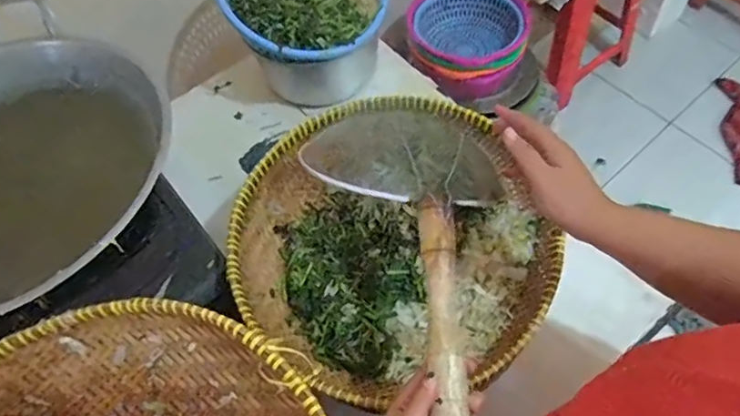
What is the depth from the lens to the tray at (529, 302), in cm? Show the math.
Edges: (226, 254), (564, 254)
Physical size parallel to the image plane ≈ 39.3 cm
Size in pixels = 564 − 226 = 338 px
Focal length ≈ 520 px
Depth = focal length × physical size ÷ size in pixels = 520 × 39.3 ÷ 338 = 60.5 cm
